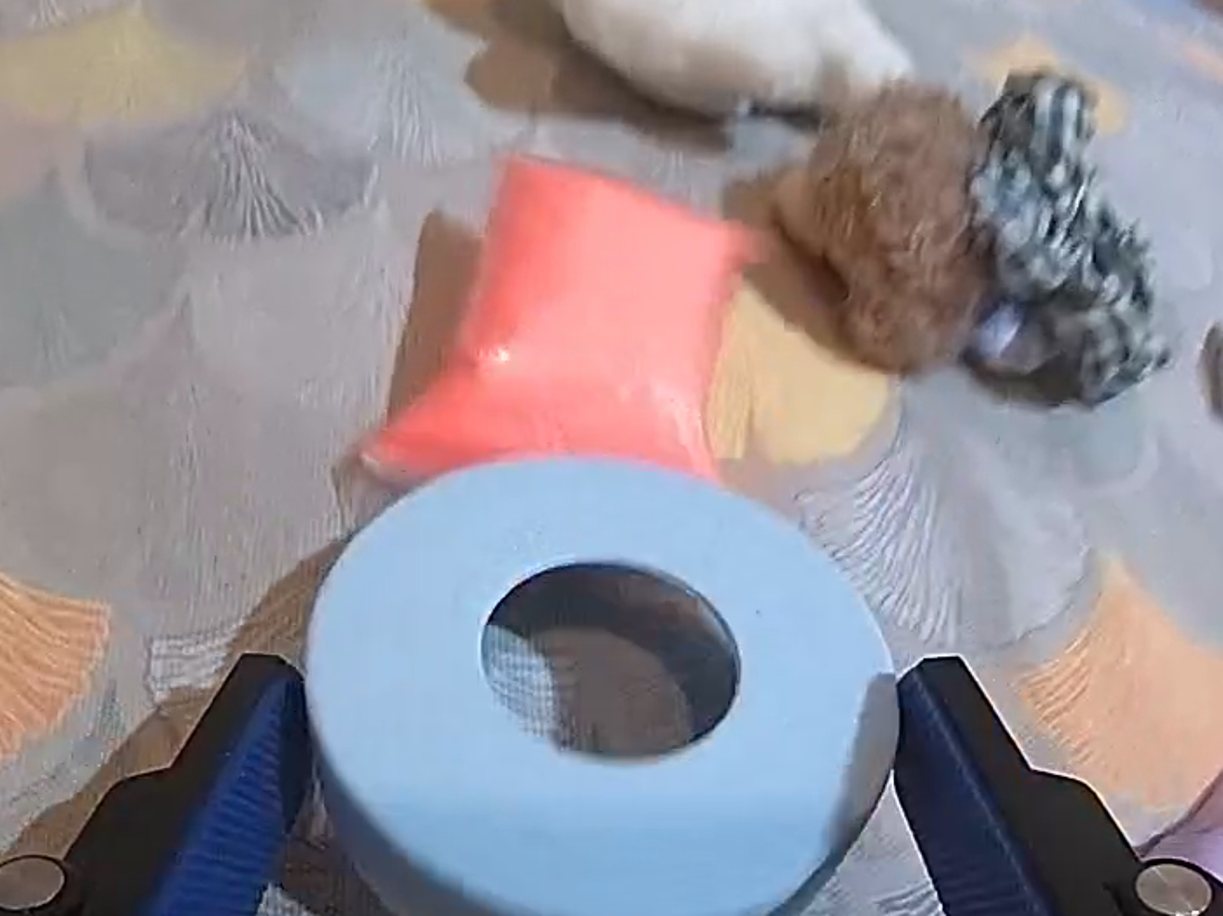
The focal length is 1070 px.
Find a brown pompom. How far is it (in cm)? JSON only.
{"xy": [878, 202], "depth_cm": 18.2}
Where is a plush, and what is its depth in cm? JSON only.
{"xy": [713, 14], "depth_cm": 20.7}
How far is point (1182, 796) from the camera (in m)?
0.146
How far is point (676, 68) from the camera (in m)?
0.210
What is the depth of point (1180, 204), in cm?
27.4
